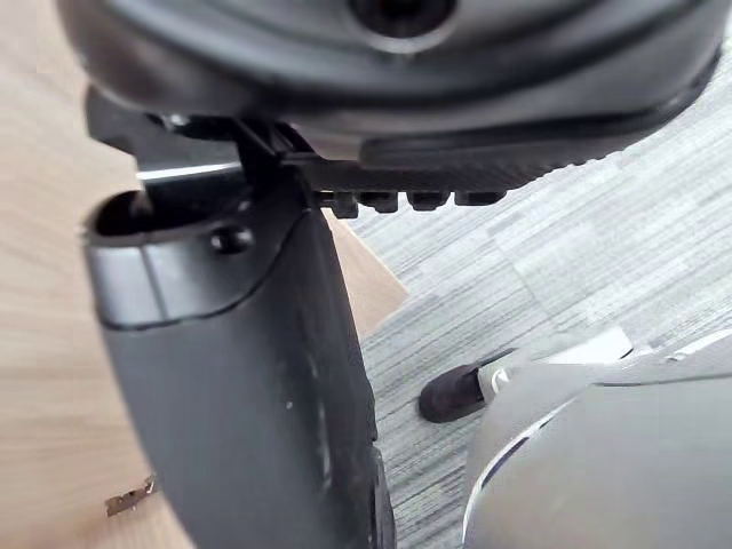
what is distance of point 689,281 to the camera
Tell me briefly. Answer: 18.7 inches.
what is distance of point 95,471 to the camera
Tell me briefly. Answer: 11.4 inches.
what is distance of point 33,343 to the camera
Tell me briefly. Answer: 5.8 inches.
what is distance of point 268,275 to the camera
Tell me briefly. Answer: 2.0 inches.
what is distance of point 18,453 to the camera
Tell me briefly. Answer: 8.0 inches.
what is distance of point 660,280 to the camera
Tell me briefly. Answer: 19.0 inches.
